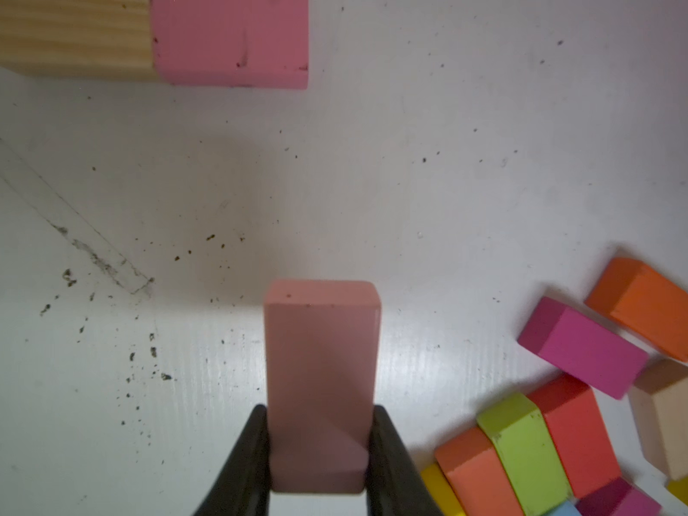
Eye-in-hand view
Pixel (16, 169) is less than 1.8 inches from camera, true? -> No.
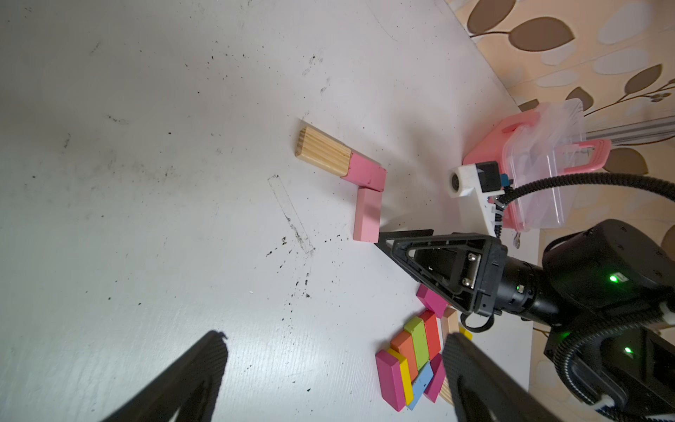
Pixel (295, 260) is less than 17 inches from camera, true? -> Yes.
